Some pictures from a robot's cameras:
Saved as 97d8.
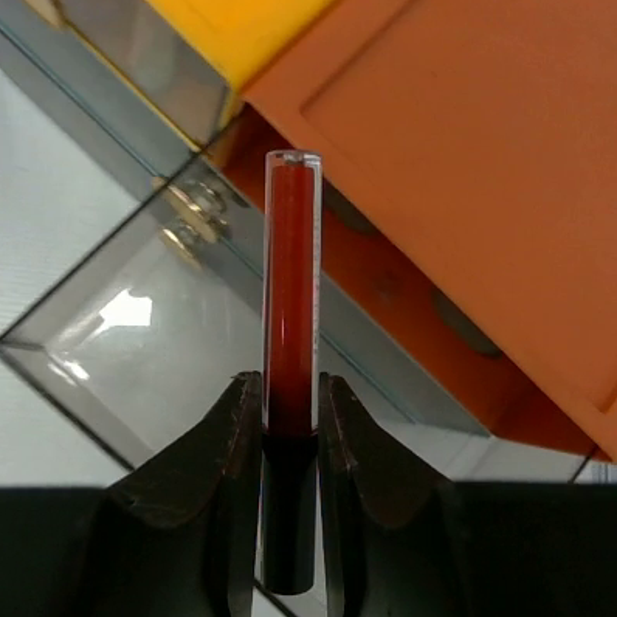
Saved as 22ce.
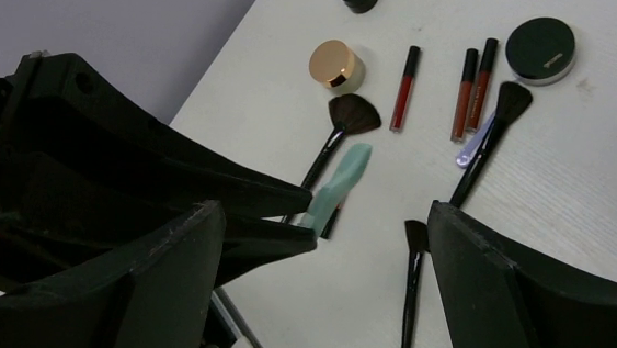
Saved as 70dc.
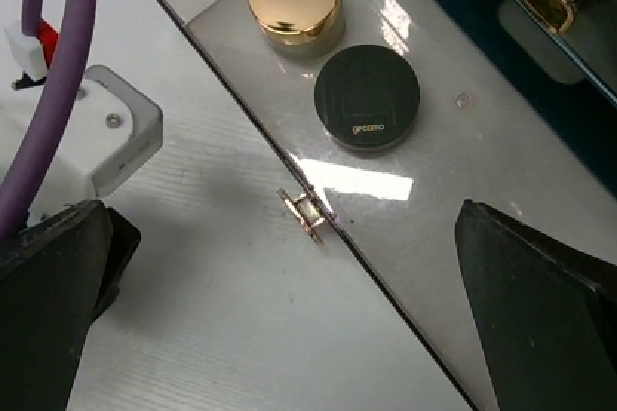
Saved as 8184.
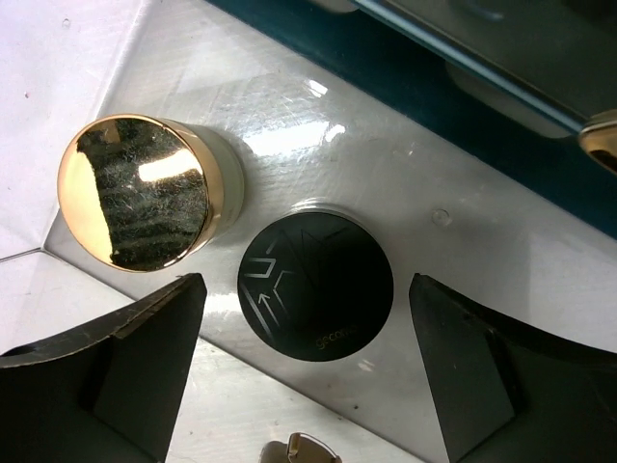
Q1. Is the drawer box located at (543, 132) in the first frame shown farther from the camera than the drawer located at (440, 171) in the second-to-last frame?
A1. no

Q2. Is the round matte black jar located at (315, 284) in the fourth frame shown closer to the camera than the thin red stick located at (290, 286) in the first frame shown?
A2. no

